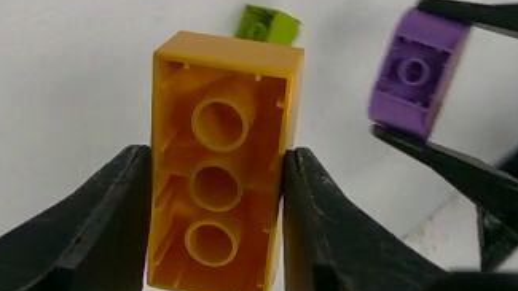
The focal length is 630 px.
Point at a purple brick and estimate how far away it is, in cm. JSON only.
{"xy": [419, 64], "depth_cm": 29.9}
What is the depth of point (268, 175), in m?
0.14
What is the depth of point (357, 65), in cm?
44.1
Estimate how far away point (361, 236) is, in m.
0.09
